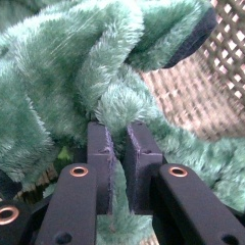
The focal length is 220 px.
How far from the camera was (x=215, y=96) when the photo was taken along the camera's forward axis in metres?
0.205

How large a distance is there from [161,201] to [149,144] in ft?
0.073

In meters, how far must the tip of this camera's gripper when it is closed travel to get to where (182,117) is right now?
0.098

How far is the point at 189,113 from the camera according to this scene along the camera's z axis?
0.645 feet

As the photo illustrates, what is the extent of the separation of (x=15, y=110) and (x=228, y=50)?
0.168 metres

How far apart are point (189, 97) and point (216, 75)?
33 millimetres

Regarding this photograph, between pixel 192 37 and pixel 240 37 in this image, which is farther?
pixel 240 37

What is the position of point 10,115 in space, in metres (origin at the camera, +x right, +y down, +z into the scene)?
(-0.053, -0.003, 0.099)

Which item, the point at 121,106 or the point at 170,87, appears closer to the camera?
the point at 121,106

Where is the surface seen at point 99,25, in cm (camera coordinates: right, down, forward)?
(-1.0, -4.1, 9.2)

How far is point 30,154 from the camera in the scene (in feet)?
0.332

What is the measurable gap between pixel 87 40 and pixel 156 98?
11.3 cm

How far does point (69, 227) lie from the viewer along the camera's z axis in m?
0.049

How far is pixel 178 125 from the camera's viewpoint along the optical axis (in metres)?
0.191

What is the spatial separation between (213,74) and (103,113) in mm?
147

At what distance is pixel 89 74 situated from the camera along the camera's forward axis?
95 mm

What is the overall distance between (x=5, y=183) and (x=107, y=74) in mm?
72

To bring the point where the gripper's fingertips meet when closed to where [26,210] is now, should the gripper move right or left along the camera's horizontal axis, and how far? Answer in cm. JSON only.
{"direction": "left", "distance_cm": 2.1}

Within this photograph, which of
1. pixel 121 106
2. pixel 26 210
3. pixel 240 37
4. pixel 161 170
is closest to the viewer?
pixel 26 210

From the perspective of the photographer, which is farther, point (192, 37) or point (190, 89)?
point (190, 89)

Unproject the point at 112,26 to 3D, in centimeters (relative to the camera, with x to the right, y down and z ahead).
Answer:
(-0.4, -3.9, 9.0)

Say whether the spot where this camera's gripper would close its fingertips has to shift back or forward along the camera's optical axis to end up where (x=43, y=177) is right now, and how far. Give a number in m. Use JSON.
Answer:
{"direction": "forward", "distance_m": 0.045}

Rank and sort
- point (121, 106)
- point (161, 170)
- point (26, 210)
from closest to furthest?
1. point (26, 210)
2. point (161, 170)
3. point (121, 106)

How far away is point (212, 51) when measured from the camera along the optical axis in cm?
20.2

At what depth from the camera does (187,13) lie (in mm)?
100

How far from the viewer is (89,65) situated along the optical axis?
95mm

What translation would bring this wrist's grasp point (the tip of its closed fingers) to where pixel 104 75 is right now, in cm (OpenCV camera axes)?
(-0.3, -2.8, -1.8)
